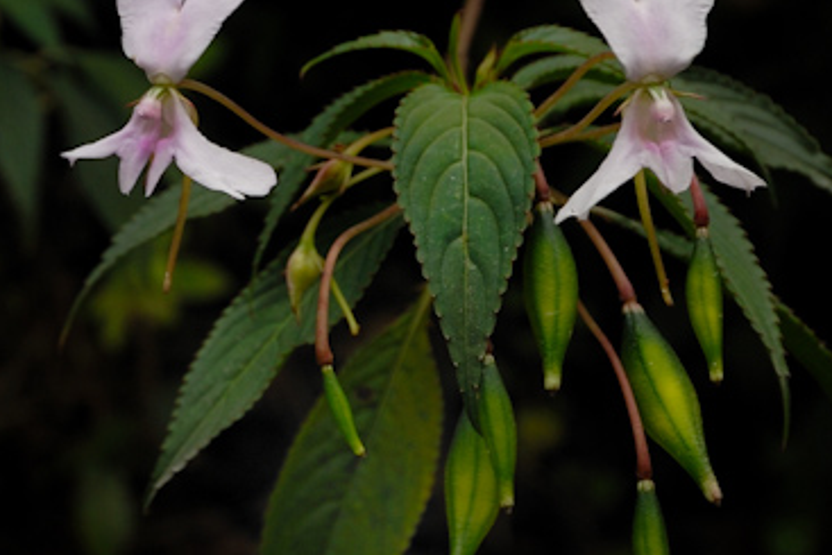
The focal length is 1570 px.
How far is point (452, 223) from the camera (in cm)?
14.5
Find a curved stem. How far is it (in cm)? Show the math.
Position in the image: (277, 134)
Opposite edges: (177, 82), (391, 166)
Span in pixels = √((391 − 177)² + (166 − 82)²) = 230 px
Real span ≈ 2.3 cm
Distance from the camera = focal length × real span / span in pixels = 1570 × 2.3 / 230 = 15.7 cm
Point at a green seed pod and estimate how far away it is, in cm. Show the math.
Position in the image: (667, 397)
Opposite edges: (626, 304), (712, 501)
Span in pixels = √((712 − 626)² + (501 − 304)²) = 215 px
Real span ≈ 2.1 cm
Distance from the camera = focal length × real span / span in pixels = 1570 × 2.1 / 215 = 15.3 cm
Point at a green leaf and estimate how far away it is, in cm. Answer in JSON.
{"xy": [347, 513], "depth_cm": 18.0}
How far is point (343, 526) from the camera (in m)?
0.180
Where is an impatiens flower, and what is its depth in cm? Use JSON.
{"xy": [651, 55], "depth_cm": 14.7}
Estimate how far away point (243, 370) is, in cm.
16.3
